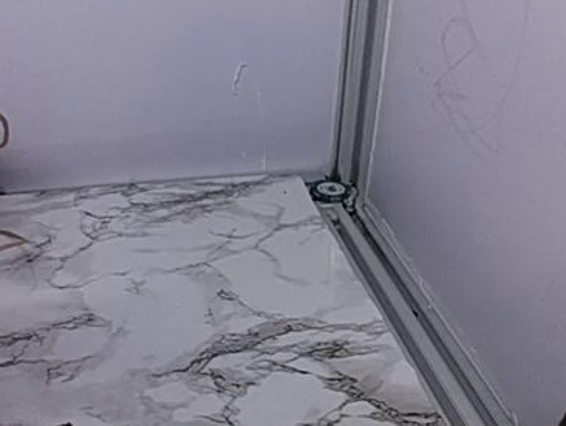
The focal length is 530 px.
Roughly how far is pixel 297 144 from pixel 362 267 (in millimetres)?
172

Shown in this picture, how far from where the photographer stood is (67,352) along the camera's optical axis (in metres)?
0.285

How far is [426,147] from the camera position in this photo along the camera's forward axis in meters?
0.404

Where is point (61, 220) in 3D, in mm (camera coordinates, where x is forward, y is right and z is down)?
(408, -180, 7)

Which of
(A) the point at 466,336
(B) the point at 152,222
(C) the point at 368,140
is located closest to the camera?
(A) the point at 466,336

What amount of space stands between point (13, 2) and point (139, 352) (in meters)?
0.310

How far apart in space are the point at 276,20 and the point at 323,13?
0.149ft

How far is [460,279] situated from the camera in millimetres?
364

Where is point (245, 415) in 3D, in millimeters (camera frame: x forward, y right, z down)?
(257, -20, 102)

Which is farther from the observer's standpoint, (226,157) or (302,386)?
(226,157)

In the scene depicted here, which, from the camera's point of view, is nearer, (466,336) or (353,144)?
(466,336)

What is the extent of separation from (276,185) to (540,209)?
0.826 ft

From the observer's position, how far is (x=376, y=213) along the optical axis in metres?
0.498

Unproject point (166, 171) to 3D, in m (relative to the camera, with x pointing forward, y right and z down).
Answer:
(0.501, -0.112, -0.039)

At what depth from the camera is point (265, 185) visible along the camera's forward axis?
477 mm

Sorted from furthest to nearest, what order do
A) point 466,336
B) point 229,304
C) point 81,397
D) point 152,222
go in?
point 152,222 > point 466,336 > point 229,304 > point 81,397

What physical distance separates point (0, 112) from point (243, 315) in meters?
0.296

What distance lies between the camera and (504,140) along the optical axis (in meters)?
0.305

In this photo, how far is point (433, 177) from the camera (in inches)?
15.51

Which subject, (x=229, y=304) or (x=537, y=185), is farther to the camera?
(x=229, y=304)

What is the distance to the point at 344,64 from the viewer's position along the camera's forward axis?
48.4 cm

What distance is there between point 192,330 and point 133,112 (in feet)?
0.782

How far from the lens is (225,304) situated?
1.089 ft
